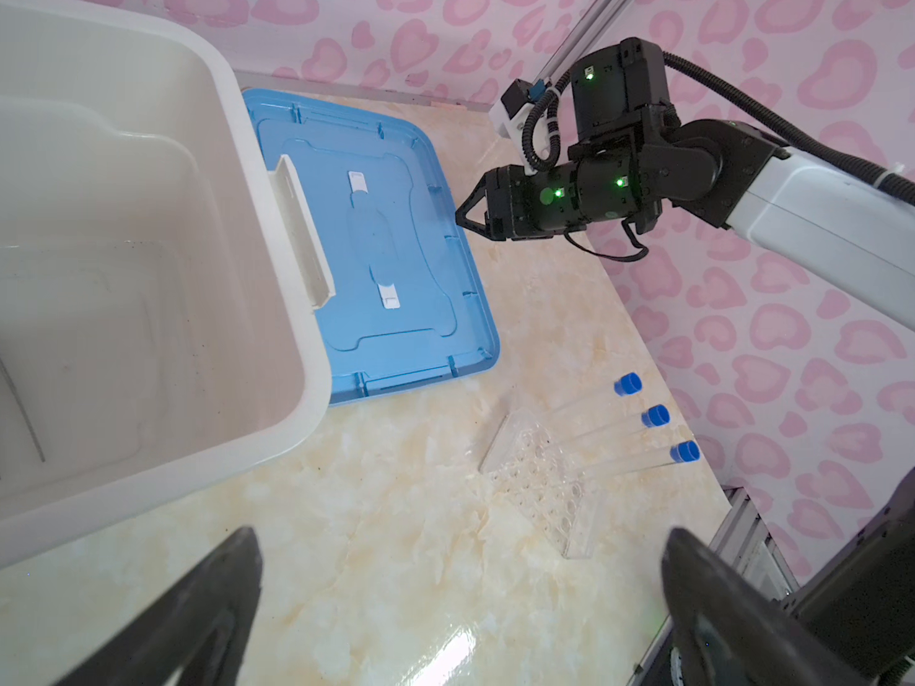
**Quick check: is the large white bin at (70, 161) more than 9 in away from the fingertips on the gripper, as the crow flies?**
Yes.

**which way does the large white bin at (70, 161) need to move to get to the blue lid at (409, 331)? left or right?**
Right.

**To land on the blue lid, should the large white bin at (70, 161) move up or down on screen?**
Down.

